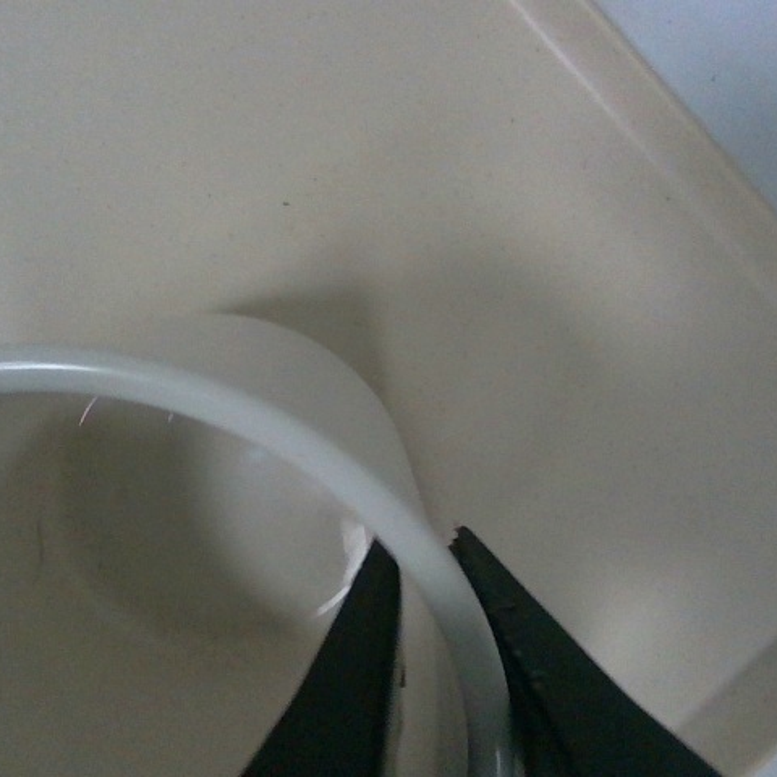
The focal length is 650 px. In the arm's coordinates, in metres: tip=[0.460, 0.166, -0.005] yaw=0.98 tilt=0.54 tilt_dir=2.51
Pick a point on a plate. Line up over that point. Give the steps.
Plate: at (602, 324)
Spot straight below the gripper: (367, 488)
Offset right in the picture ≈ 0.059 m
Offset up in the picture ≈ 0.043 m
Picture right, in the arm's axes = (cos(yaw), sin(yaw)) = (cos(0.98), sin(0.98)) = (0.557, 0.830)
Picture up, in the arm's axes = (-sin(yaw), cos(yaw)) = (-0.830, 0.557)
Move = offset right × picture right + offset up × picture up = 0.059 × (0.557, 0.830) + 0.043 × (-0.830, 0.557) = (-0.003, 0.073) m
Goal = tip + move = (0.460, 0.166) + (-0.003, 0.073) = (0.457, 0.239) m
Length of the move = √((-0.003)² + 0.073²) = 0.073 m
Already lined up (within 0.02 m)? 0.073 ≥ 0.02, so no
